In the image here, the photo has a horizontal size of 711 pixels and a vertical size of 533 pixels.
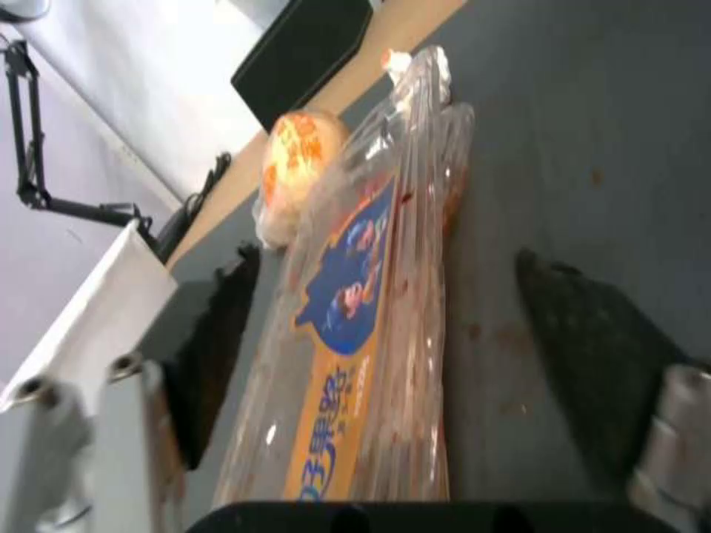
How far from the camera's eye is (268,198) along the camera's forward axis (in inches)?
11.49

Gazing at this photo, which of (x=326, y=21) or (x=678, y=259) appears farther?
(x=326, y=21)

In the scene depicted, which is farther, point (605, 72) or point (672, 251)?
point (605, 72)

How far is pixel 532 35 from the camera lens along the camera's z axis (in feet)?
0.72

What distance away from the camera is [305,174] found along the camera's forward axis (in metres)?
0.27

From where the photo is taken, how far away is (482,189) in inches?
7.13

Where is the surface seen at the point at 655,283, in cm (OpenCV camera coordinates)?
(9.0, 0.4, 10.8)

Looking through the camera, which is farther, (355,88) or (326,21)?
(326,21)

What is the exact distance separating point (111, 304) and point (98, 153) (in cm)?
74.6

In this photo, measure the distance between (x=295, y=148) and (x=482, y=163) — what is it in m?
0.15

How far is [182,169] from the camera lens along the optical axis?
894 millimetres

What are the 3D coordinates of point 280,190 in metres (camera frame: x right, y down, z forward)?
(-0.060, -0.045, 0.279)

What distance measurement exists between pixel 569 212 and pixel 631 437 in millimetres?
79

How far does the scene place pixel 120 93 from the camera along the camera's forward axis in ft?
2.63

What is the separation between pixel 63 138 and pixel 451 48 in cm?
96.3

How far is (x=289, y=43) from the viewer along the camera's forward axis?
0.52 m

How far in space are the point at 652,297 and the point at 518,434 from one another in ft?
0.16

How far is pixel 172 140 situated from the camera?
0.85 metres

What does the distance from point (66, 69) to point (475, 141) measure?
3.171ft

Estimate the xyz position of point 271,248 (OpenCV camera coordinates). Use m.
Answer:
(-0.076, -0.013, 0.317)

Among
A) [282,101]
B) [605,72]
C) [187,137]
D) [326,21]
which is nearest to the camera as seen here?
[605,72]

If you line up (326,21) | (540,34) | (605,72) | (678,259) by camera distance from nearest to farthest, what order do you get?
(678,259), (605,72), (540,34), (326,21)

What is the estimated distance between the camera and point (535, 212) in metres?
0.15
